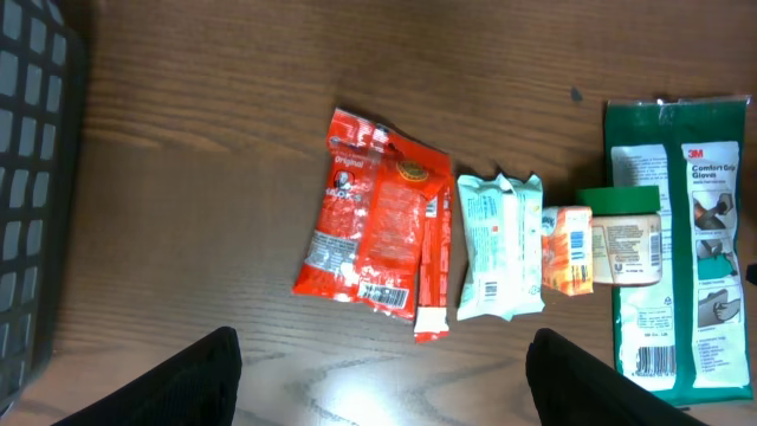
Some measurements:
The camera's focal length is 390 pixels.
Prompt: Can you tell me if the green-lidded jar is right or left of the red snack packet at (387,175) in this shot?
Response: Right.

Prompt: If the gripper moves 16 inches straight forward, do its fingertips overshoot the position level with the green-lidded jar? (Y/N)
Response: Y.

